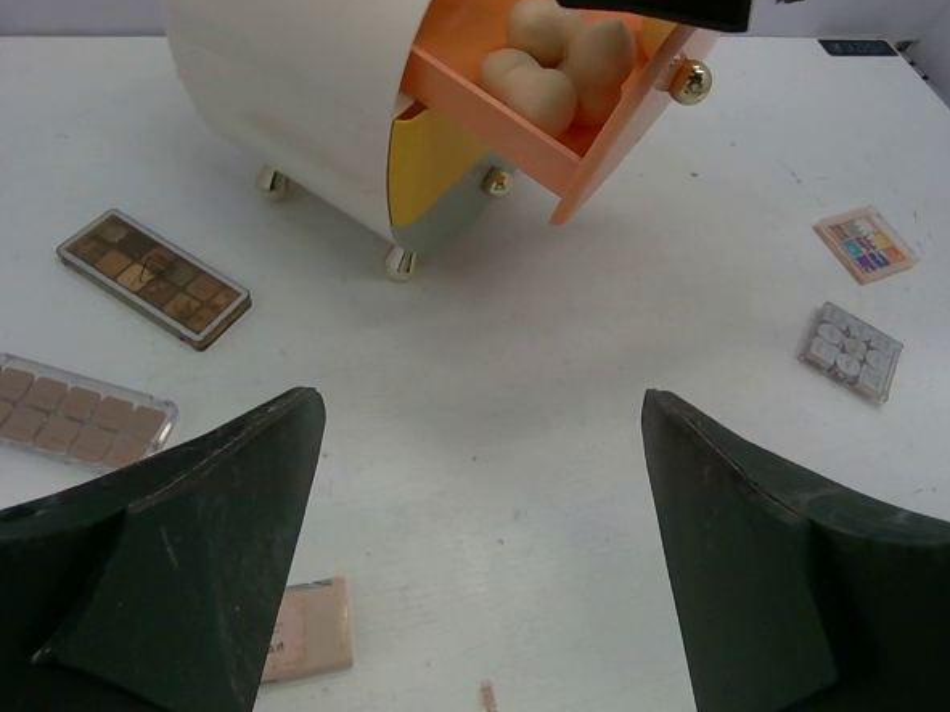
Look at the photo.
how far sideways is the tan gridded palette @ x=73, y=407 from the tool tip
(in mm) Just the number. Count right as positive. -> -254
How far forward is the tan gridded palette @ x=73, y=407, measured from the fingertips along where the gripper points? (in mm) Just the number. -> 120
